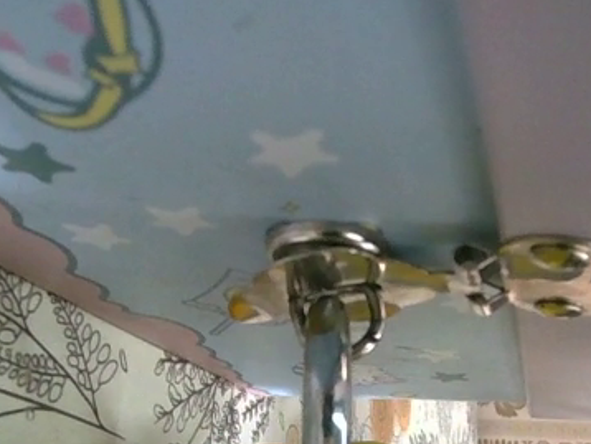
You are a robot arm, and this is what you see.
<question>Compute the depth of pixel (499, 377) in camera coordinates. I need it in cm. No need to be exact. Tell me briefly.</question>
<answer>Pixel (499, 377) is at a depth of 11 cm.</answer>
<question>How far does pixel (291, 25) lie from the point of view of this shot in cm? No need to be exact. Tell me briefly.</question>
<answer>The distance between the lens and pixel (291, 25) is 4 cm.</answer>
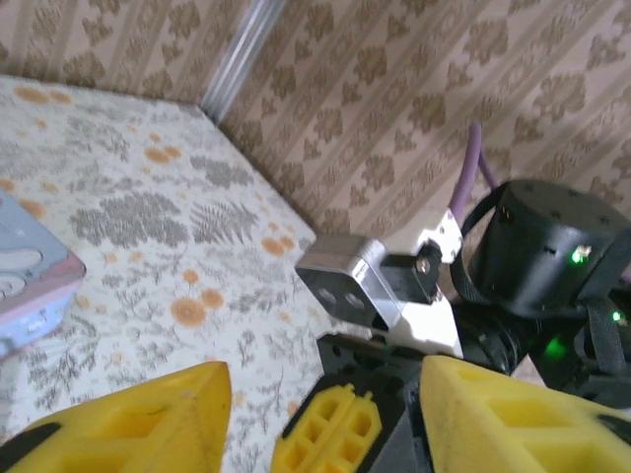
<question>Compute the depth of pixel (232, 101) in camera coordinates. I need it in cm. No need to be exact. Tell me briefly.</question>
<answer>Pixel (232, 101) is at a depth of 87 cm.</answer>
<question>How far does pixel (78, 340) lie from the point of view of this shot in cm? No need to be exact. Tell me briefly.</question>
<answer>The distance between the lens and pixel (78, 340) is 34 cm.</answer>
